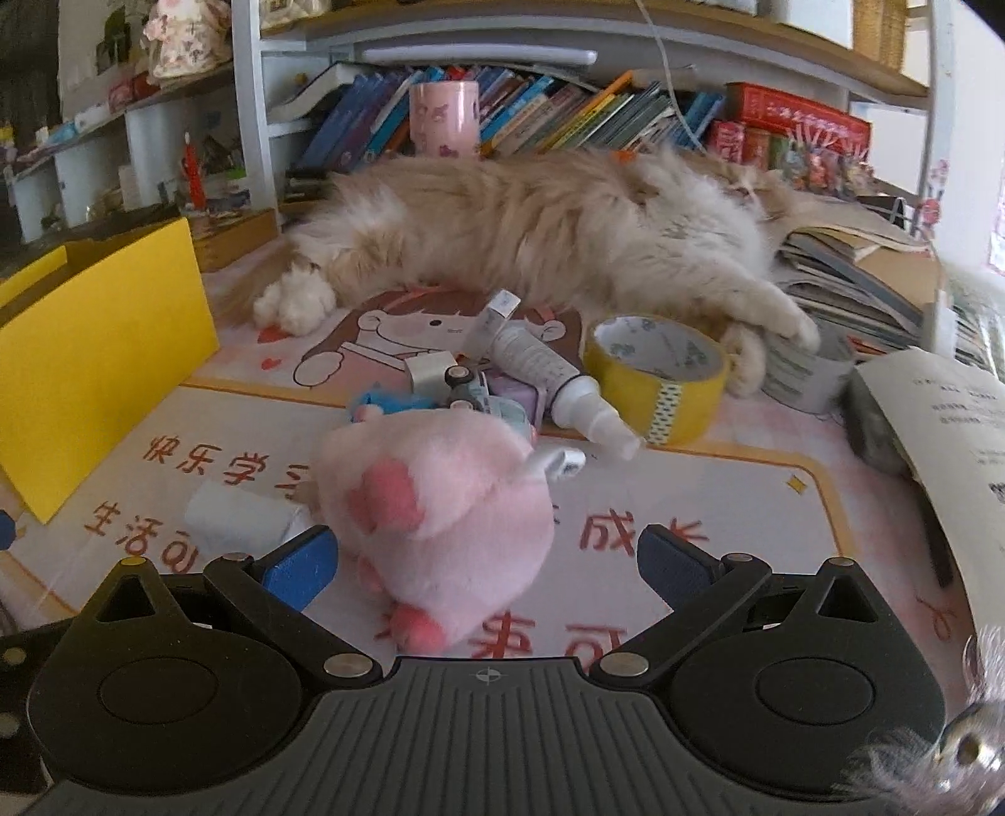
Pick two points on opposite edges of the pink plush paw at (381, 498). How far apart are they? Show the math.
Physical span: about 1.8 cm
Opposite edges: (370, 466), (393, 532)
Span in pixels = sqrt((393 - 370)^2 + (532 - 466)^2) = 70 px
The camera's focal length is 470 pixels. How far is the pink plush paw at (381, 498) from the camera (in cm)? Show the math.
Depth = focal length * physical span / span in pixels = 470 * 1.8 / 70 = 12.1 cm
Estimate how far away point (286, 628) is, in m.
0.063
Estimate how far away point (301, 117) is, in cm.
56.5
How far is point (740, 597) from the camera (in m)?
0.069
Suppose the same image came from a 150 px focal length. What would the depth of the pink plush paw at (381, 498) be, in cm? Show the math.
Depth = focal length * physical span / span in pixels = 150 * 1.8 / 70 = 3.9 cm
